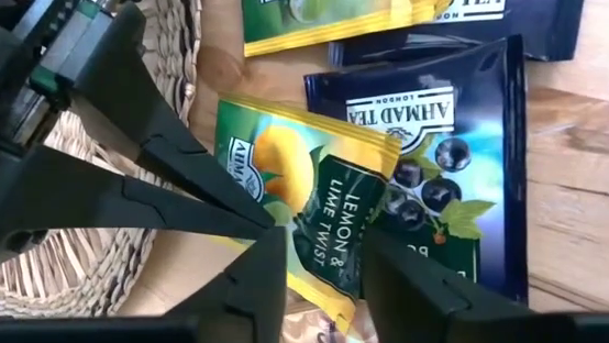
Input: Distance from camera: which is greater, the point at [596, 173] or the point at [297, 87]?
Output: Depth comparison of the point at [596, 173] and the point at [297, 87]: the farther is the point at [297, 87].
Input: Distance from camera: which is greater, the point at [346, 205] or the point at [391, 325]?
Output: Depth comparison of the point at [346, 205] and the point at [391, 325]: the farther is the point at [346, 205].
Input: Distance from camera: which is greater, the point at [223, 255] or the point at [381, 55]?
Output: Depth comparison of the point at [223, 255] and the point at [381, 55]: the farther is the point at [223, 255].
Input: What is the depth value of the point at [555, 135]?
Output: The distance from the camera to the point at [555, 135] is 8.9 cm.
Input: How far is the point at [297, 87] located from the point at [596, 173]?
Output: The distance of the point at [297, 87] from the point at [596, 173] is about 8.4 cm.
